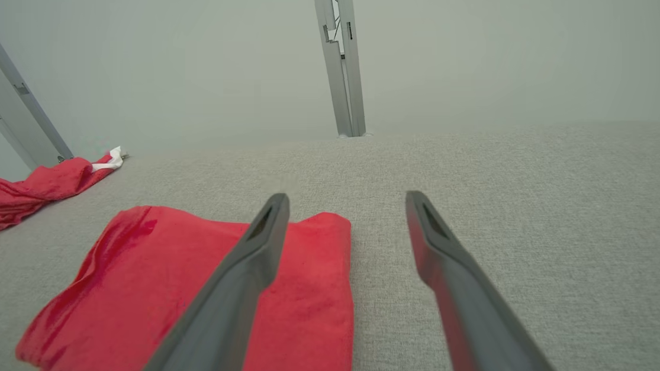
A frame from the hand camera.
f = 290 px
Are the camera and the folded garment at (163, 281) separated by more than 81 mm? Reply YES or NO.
YES
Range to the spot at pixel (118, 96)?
around 837 mm
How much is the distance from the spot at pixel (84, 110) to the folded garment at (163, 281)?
around 990 mm
